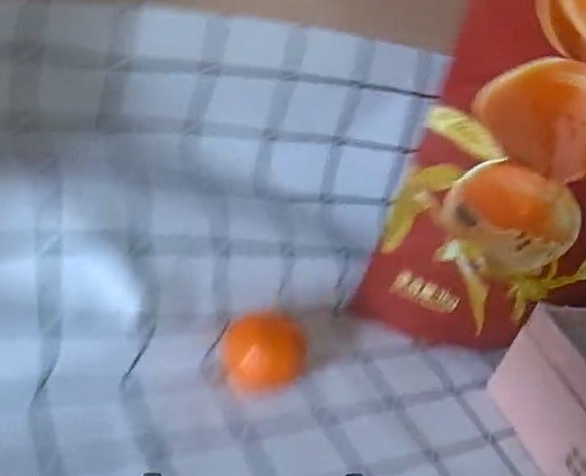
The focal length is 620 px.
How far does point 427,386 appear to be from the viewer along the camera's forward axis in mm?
355

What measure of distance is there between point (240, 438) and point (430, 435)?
0.356 ft

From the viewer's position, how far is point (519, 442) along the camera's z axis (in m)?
0.334

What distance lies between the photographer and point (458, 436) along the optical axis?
326 mm

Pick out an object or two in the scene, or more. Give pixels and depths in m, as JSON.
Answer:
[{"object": "tangerine", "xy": [264, 349], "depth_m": 0.293}, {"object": "pink box", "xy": [580, 454], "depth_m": 0.293}]

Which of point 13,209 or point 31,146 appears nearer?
point 13,209

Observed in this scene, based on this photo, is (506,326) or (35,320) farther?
(506,326)

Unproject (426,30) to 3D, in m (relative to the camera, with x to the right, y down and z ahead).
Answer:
(0.084, -0.132, 0.369)

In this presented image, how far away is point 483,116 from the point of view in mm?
323

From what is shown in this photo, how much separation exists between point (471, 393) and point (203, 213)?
194 mm

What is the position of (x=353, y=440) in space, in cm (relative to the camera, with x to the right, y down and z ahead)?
(3.2, 10.2, 30.1)

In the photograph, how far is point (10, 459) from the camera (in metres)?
0.232

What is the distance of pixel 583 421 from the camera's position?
0.294 m

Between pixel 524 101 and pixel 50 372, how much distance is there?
0.274 meters

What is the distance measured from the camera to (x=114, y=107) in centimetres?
31.0

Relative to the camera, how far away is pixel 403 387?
34.8 centimetres

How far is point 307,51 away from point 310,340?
166mm

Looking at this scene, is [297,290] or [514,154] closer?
[514,154]
